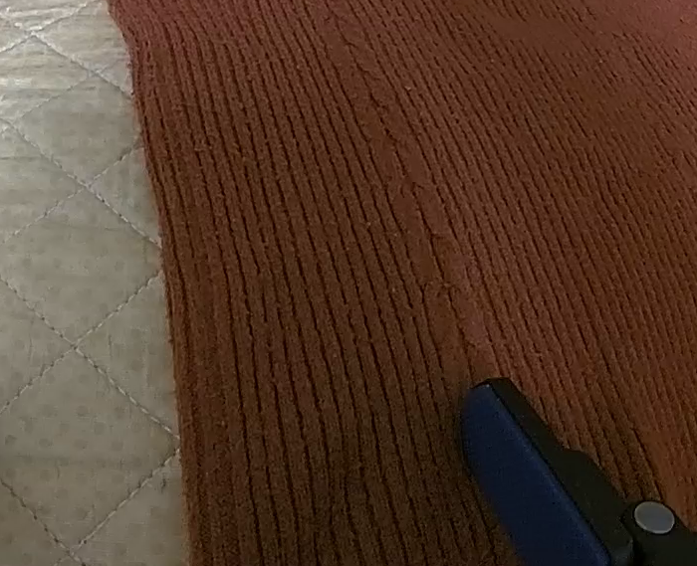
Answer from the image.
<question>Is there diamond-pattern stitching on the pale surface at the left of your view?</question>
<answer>Yes, there is.</answer>
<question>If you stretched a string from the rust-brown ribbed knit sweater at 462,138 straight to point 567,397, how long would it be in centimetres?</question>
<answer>About 7.1 centimeters, straight-line.</answer>
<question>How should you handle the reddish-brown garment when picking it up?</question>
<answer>Grip a fold of it gently and lift slowly so you don't snag or stretch it.</answer>
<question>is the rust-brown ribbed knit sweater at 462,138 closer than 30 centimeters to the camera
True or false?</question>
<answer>true</answer>
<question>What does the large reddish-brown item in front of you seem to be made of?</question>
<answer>Ribbed knit fabric</answer>
